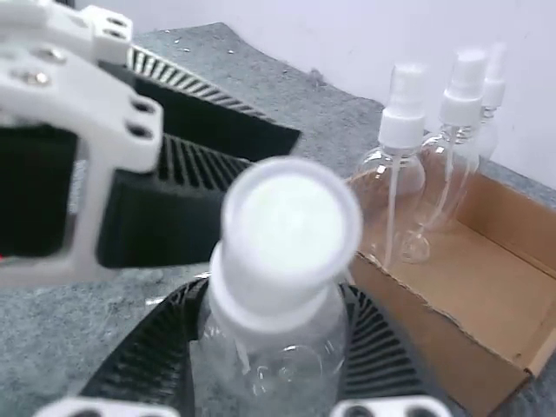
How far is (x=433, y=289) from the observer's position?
282 mm

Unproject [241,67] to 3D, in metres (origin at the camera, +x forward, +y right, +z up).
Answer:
(0.580, -0.067, 0.210)

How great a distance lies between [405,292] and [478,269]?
0.124 metres

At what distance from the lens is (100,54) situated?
108mm

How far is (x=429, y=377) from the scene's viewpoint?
0.083 meters

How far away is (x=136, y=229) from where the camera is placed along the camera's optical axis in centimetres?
8.6

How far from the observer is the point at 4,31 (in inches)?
3.20

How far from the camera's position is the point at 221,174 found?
0.097 m

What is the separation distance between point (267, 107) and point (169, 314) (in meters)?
0.413

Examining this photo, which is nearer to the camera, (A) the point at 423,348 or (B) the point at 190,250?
(B) the point at 190,250

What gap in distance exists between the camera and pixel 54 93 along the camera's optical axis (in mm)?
71

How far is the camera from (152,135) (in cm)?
8.3

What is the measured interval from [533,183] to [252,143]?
0.398m

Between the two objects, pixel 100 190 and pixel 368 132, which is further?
pixel 368 132

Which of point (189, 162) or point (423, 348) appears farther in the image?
point (423, 348)

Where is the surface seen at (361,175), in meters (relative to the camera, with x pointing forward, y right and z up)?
(0.238, 0.046, 0.021)

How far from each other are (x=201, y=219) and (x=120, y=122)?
0.027 m

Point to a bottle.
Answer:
(286, 226)
